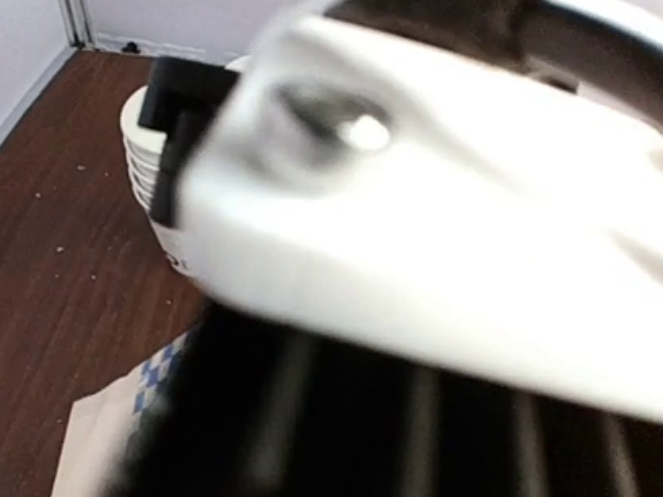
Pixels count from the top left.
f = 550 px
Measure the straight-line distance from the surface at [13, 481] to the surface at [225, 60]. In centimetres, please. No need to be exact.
62 centimetres
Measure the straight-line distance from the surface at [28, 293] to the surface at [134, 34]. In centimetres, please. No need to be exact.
46 centimetres
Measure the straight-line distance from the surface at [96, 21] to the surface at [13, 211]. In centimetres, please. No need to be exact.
38 centimetres
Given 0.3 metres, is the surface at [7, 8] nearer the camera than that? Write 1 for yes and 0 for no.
0
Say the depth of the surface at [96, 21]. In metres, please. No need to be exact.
0.74 metres
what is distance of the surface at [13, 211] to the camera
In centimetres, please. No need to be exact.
53 centimetres
